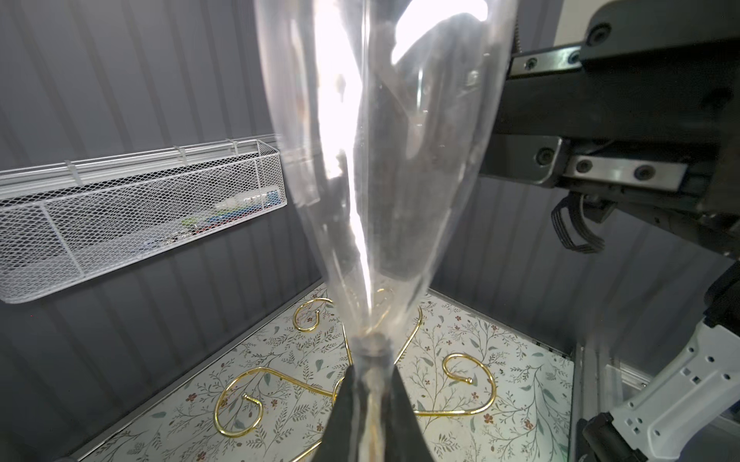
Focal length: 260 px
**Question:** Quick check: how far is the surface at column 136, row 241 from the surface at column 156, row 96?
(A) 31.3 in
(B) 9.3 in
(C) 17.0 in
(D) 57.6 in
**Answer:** (B) 9.3 in

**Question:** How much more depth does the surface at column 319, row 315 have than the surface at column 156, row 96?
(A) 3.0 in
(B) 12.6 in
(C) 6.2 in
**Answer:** (B) 12.6 in

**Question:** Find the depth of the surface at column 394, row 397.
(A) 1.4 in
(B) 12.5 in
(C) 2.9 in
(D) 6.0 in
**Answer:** (C) 2.9 in

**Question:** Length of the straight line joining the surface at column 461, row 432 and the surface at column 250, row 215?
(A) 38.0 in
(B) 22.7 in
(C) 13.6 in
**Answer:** (B) 22.7 in

